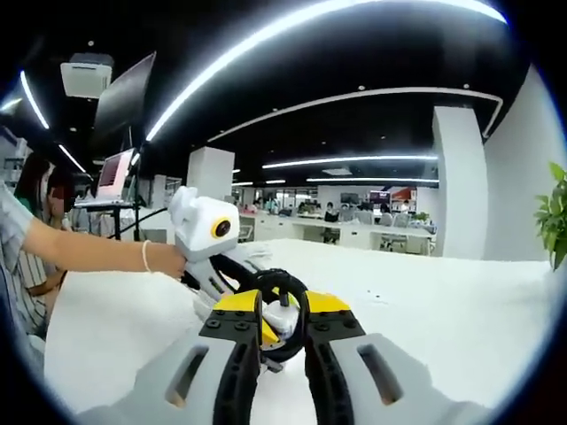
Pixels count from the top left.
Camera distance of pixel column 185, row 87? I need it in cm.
Approximately 211.1 centimetres.
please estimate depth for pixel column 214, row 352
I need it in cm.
Depth: 5.1 centimetres.
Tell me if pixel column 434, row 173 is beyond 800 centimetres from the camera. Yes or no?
no
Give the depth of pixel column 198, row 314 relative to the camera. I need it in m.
It's roughly 0.271 metres from the lens.
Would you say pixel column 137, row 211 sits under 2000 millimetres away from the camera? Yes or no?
yes
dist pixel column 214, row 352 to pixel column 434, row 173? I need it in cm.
About 580.5 centimetres, straight-line.
